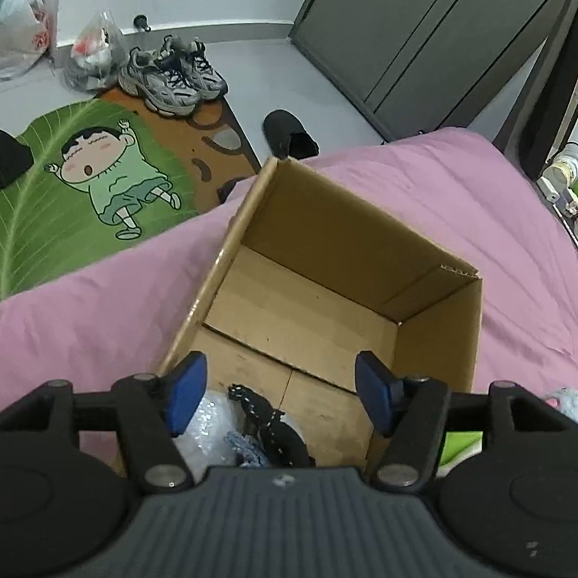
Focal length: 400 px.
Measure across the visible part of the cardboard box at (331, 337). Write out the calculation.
Real span: about 14.2 cm
Opposite edges: (287, 413), (399, 222)
Span in pixels = sqrt((399 - 287)^2 + (413 - 222)^2) = 221 px
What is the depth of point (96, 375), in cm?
21.6
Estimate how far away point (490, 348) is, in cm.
34.4
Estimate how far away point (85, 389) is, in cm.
20.9
